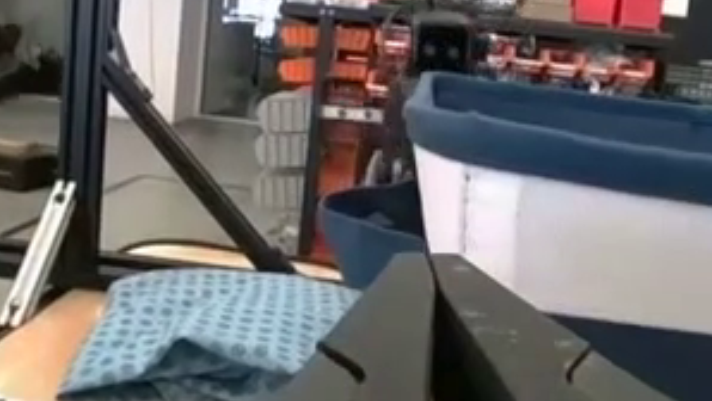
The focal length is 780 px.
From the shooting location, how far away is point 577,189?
0.531ft

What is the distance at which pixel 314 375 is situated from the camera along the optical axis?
0.231ft

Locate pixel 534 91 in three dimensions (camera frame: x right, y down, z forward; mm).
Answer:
(92, -56, 397)

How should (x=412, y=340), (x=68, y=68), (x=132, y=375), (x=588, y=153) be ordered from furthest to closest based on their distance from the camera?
(x=68, y=68) > (x=132, y=375) > (x=588, y=153) > (x=412, y=340)

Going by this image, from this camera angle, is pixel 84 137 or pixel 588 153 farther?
pixel 84 137

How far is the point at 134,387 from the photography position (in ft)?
1.792

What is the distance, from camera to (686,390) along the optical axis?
0.174 metres

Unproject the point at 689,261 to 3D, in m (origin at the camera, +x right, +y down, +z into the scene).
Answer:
(0.070, 0.013, 0.164)

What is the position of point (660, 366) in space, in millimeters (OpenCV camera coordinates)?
(67, 36, 172)

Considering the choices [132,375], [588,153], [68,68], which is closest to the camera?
[588,153]

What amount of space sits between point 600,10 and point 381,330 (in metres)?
2.253

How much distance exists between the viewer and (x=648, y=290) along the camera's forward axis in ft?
0.548

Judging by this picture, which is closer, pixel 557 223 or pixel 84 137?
pixel 557 223

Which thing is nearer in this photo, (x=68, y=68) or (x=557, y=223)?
(x=557, y=223)

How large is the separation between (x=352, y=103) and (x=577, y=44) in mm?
742

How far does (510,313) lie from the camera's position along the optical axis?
8.3 cm

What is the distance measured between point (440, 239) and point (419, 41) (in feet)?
1.405

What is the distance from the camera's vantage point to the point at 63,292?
0.751 meters

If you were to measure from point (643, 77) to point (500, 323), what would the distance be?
224.0cm

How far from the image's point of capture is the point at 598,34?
2.108m

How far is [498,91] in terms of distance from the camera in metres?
0.392

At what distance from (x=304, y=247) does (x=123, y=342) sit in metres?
2.189
